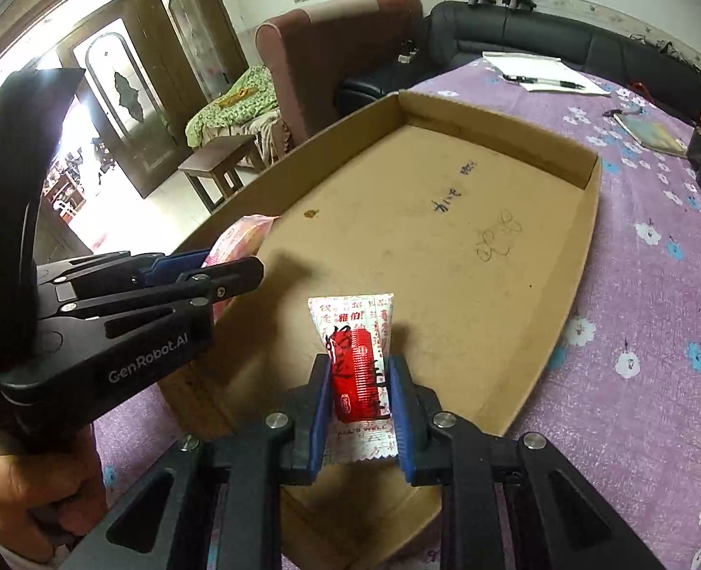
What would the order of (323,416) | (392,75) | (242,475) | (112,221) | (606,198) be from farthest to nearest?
(112,221)
(392,75)
(606,198)
(323,416)
(242,475)

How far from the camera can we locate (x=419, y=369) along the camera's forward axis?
0.446 feet

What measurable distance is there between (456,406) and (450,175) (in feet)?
0.556

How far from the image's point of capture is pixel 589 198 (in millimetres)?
148

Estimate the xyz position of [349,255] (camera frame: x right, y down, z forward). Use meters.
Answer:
(0.000, -0.018, 0.186)

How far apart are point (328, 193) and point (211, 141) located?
1.379 m

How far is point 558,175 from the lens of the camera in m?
0.190

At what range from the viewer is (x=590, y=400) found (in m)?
0.104

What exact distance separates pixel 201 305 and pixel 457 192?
0.598 ft

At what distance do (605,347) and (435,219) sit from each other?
134mm

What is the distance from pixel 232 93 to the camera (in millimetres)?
1916

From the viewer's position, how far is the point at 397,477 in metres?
0.108

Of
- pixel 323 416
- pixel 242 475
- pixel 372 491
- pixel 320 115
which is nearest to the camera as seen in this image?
pixel 242 475

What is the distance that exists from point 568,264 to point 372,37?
4.878 feet

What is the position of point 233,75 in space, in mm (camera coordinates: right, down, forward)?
(-1266, -2216, 2399)

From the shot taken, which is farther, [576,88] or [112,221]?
[112,221]

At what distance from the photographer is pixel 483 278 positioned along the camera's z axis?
0.156 m

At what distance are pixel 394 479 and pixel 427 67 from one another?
1.553 meters

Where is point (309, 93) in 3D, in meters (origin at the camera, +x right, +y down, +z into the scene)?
(-0.182, -0.811, 1.069)

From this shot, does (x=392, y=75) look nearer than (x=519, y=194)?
No

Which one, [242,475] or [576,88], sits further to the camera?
[576,88]

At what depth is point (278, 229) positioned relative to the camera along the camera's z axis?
0.219 meters

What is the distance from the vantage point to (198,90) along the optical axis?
2214mm
